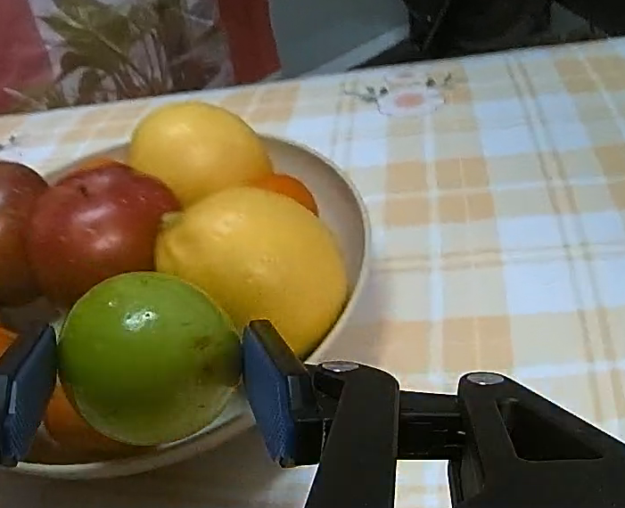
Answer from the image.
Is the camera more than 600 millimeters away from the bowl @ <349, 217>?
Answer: no
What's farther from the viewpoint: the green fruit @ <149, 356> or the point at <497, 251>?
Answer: the point at <497, 251>
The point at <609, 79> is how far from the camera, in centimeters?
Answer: around 34.8 centimeters
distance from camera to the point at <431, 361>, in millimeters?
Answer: around 227 millimeters
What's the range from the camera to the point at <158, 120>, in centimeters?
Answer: around 27.2 centimeters
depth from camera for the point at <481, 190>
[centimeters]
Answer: around 29.3 centimeters
